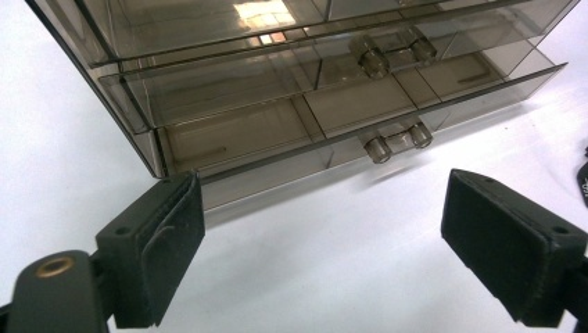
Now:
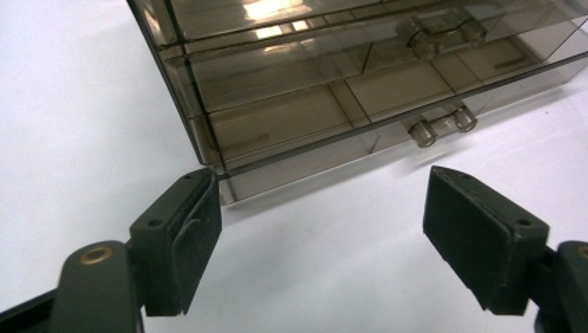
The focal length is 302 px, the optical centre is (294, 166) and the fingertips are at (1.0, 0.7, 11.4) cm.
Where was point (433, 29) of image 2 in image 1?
[384, 48]
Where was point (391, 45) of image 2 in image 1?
[346, 61]
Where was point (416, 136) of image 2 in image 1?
[371, 152]
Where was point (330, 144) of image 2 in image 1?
[288, 158]
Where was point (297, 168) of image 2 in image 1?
[252, 183]
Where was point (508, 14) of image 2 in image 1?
[461, 34]
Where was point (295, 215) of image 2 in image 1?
[250, 230]
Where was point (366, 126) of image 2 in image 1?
[324, 141]
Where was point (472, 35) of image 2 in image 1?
[422, 54]
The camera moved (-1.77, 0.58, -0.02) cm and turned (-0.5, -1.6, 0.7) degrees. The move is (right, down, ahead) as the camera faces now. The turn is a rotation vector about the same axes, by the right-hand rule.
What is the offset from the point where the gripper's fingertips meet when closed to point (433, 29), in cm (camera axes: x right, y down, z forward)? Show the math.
In image 1: (384, 48)
Lens distortion: small
With the camera's turn undone = (384, 48) rotated by (0.5, 1.6, -0.7) degrees = (392, 43)
Parallax in x = 392 - 433 = -41 px
Pixels from centre = 392 - 294 = 98 px
Depth = (focal length * move right - pixels from centre * move ahead) / parallax = (302 * (-1.77) - 98 * (-0.02)) / (-41) = (-534.54 - (-1.96)) / (-41) = -532.58 / (-41) = 13.0 cm
Right of the camera = (x - centre x) * depth / focal length = (433 - 294) * 13.0 / 302 = 6.0 cm
Down from the camera = (y - centre y) * depth / focal length = (29 - 166) * 13.0 / 302 = -5.9 cm
Offset = (right, down, depth) - fingertips = (6.0, -5.9, 13.0) - (1.0, 0.7, 11.4) = (5.0, -6.6, 1.6) cm
Between the fingers? no
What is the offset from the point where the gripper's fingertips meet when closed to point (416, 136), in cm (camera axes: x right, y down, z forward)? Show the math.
In image 1: (371, 152)
Lens distortion: small
With the camera's turn undone = (371, 152) rotated by (0.5, 1.6, -0.7) degrees = (380, 148)
Parallax in x = 380 - 416 = -36 px
Pixels from centre = 380 - 294 = 86 px
Depth = (focal length * move right - pixels from centre * move ahead) / parallax = (302 * (-1.77) - 86 * (-0.02)) / (-36) = (-534.54 - (-1.72)) / (-36) = -532.82 / (-36) = 14.8 cm
Right of the camera = (x - centre x) * depth / focal length = (416 - 294) * 14.8 / 302 = 6.0 cm
Down from the camera = (y - centre y) * depth / focal length = (136 - 166) * 14.8 / 302 = -1.5 cm
Offset = (right, down, depth) - fingertips = (6.0, -1.5, 14.8) - (1.0, 0.7, 11.4) = (5.0, -2.2, 3.4) cm
Between the fingers? no
